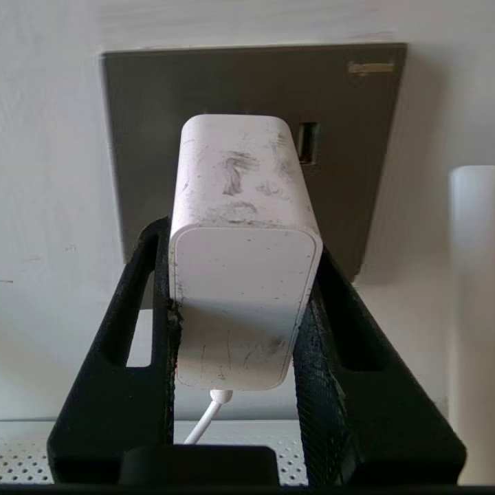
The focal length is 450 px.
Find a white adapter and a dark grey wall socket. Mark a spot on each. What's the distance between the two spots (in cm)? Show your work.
White adapter: at (245, 248), depth ≈ 8.7 cm
Dark grey wall socket: at (324, 86), depth ≈ 12.9 cm
Difference in the image plane ≈ 5.5 cm
Depth difference = 12.9 − 8.7 = 4.2 cm
Distance = √(difference in the image plane² + depth difference²) = √(5.5² + 4.2²) = 6.9 cm
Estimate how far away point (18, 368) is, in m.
0.19
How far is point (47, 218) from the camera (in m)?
0.15
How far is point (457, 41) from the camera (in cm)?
13.2
